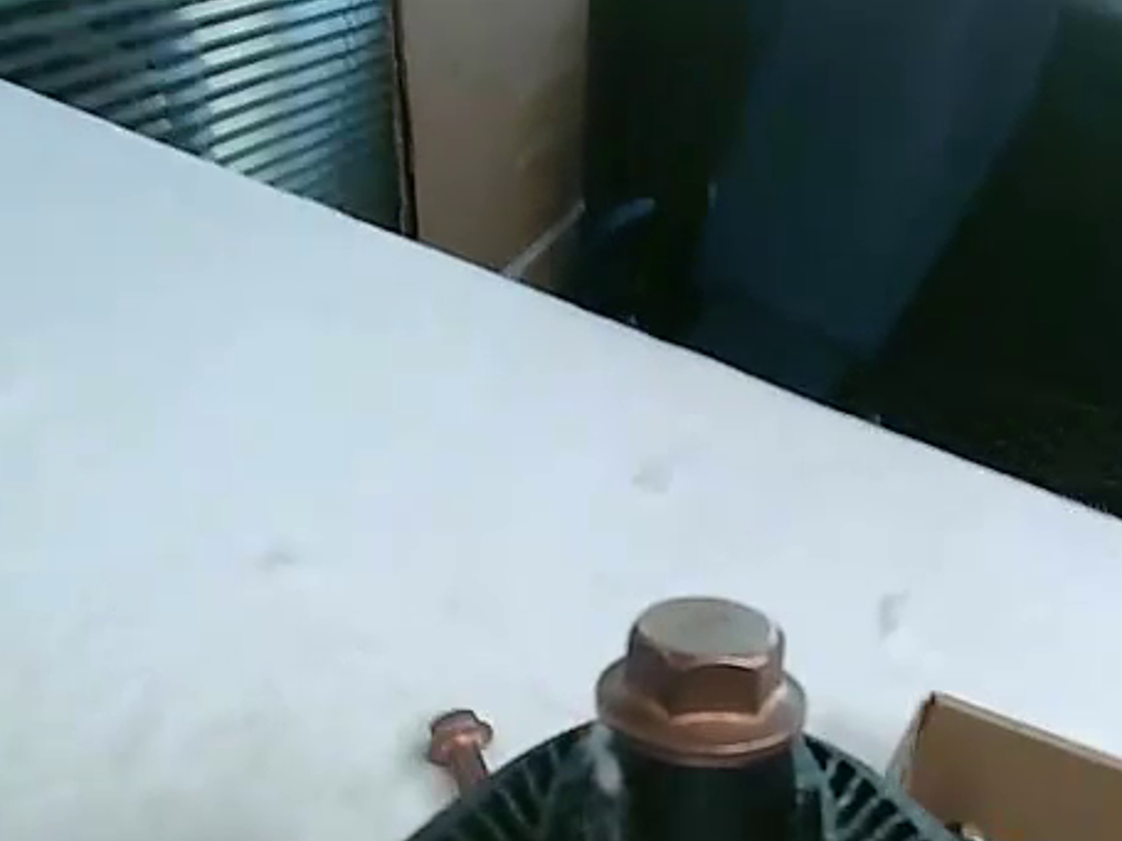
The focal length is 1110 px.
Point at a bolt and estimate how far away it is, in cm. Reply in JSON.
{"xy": [457, 733], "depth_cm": 32.6}
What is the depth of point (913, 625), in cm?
42.6
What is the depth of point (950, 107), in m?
0.494
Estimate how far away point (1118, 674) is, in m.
0.430
